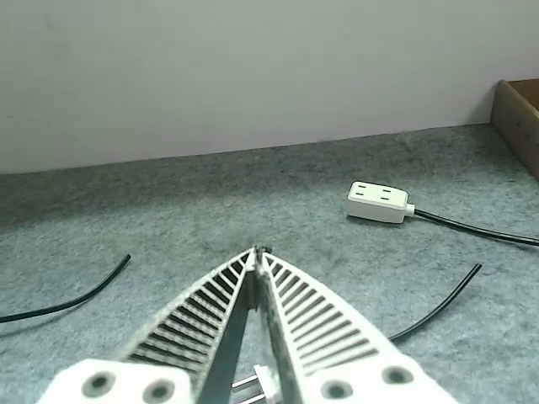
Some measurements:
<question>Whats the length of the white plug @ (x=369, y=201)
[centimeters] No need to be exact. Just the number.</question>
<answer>6</answer>
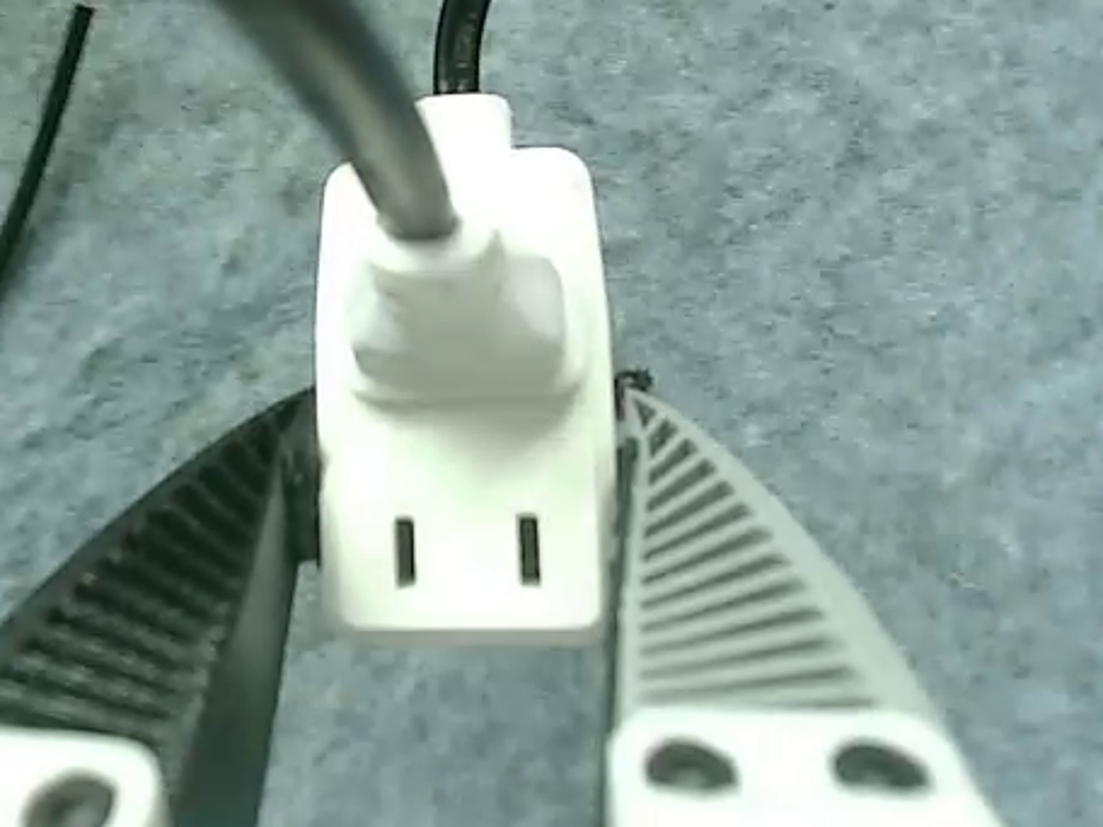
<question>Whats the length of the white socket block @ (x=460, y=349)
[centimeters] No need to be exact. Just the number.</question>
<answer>5</answer>
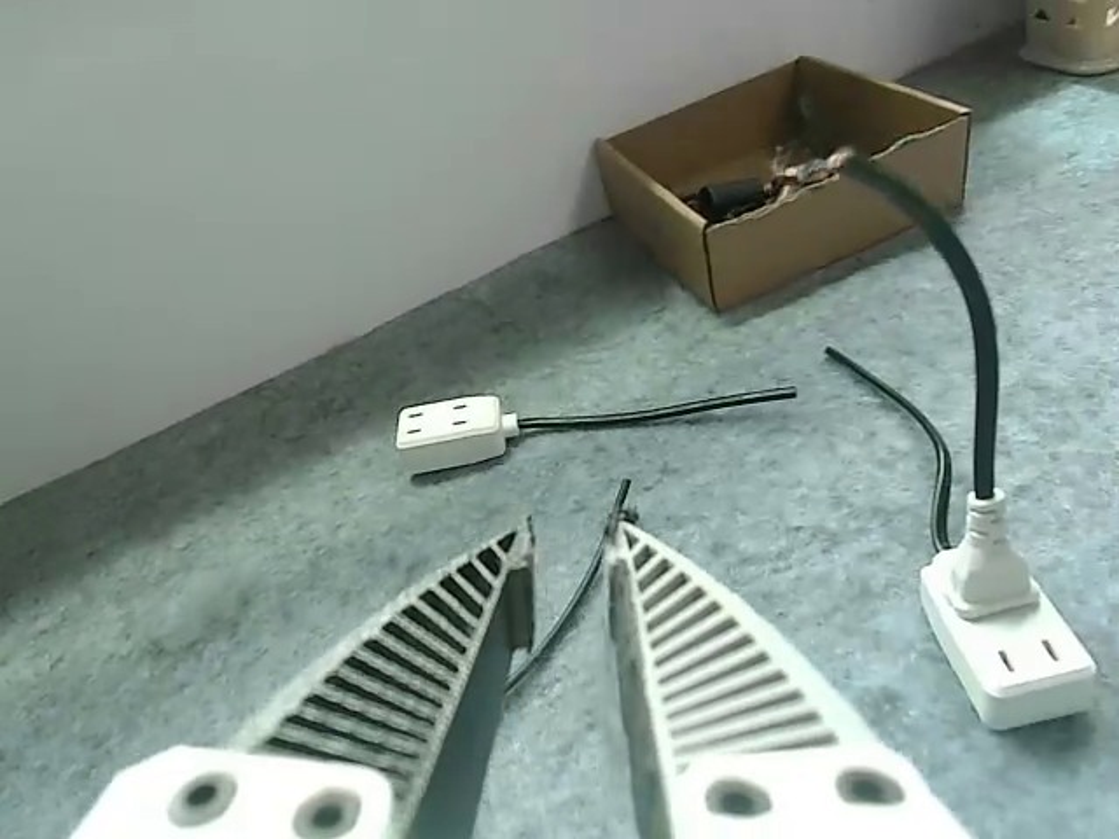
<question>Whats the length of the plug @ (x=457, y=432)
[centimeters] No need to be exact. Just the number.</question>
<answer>6</answer>
